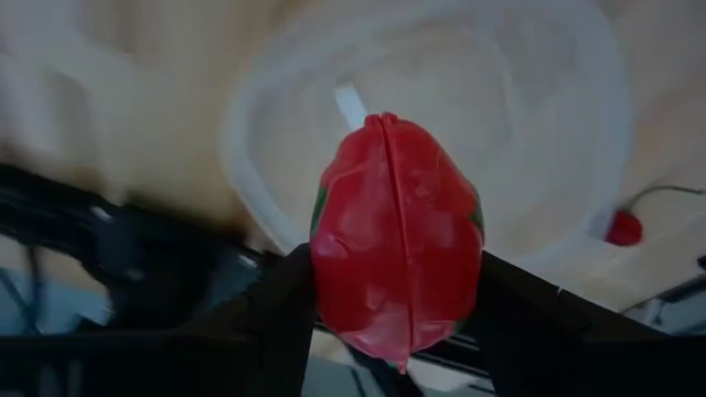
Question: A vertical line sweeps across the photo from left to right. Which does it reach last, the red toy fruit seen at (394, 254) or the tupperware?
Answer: the tupperware

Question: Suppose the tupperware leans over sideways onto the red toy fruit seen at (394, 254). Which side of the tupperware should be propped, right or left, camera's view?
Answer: left

